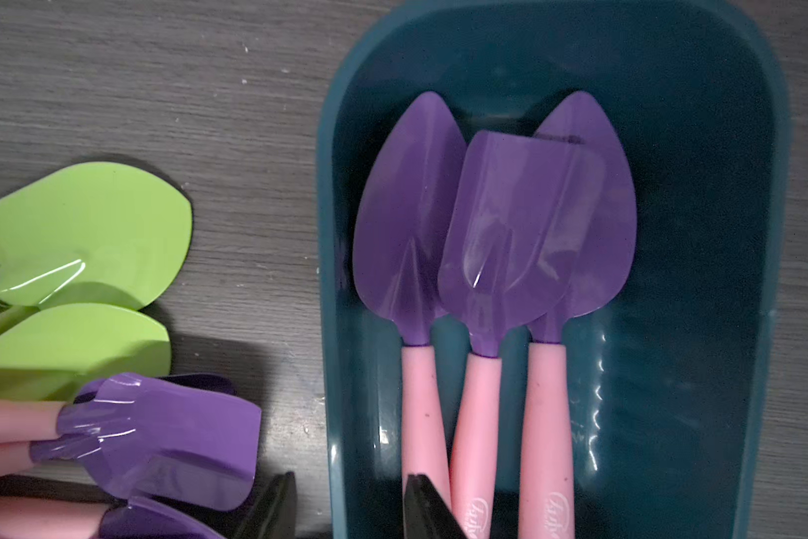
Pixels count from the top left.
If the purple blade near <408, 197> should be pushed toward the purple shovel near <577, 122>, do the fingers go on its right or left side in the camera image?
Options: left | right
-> left
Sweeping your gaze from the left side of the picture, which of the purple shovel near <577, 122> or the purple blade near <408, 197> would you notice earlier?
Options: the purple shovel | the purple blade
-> the purple blade
